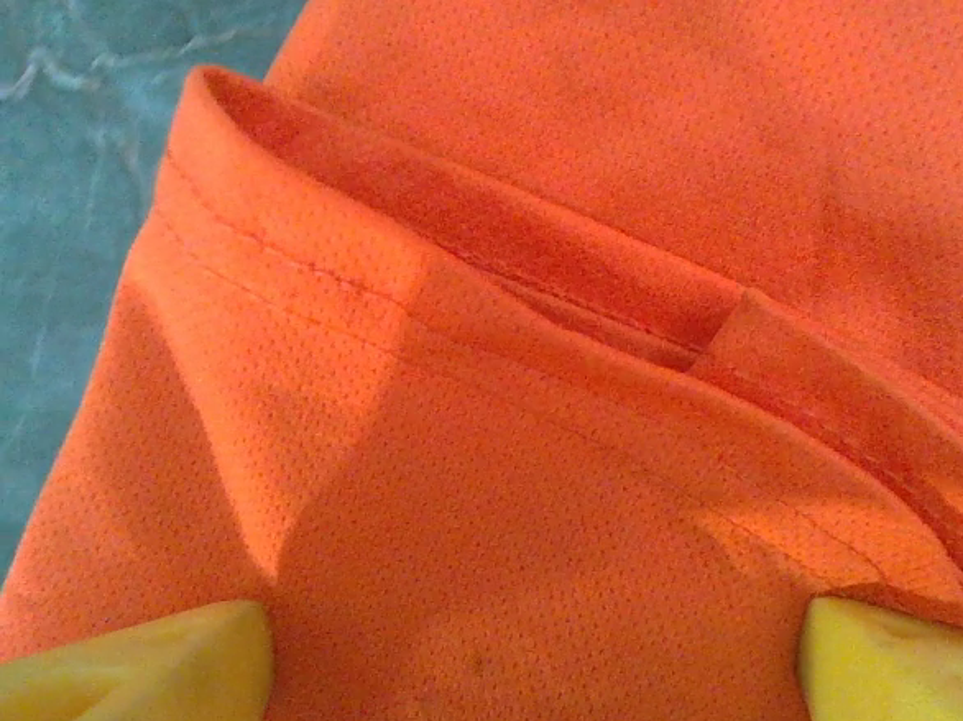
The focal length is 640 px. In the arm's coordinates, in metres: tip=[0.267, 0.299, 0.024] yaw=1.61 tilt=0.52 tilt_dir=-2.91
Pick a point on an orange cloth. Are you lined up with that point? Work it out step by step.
Orange cloth: pixel (556, 340)
Going straight down, the gripper lands at: (535, 630)
Error right in the image ≈ 0.004 m
Error up in the image ≈ 0.042 m
Image right, in the arm's axes = (cos(yaw), sin(yaw)) = (cos(1.61), sin(1.61)) = (-0.039, 0.999)
Image up, in the arm's axes = (-sin(yaw), cos(yaw)) = (-0.999, -0.039)
Move = error right × image right + error up × image up = 0.004 × (-0.039, 0.999) + 0.042 × (-0.999, -0.039) = (-0.042, 0.002) m
Goal = tip + move = (0.267, 0.299) + (-0.042, 0.002) = (0.225, 0.301) m
Length of the move = √((-0.042)² + 0.002²) = 0.042 m
Lined up (within 0.02 m)? 0.042 ≥ 0.02, so no
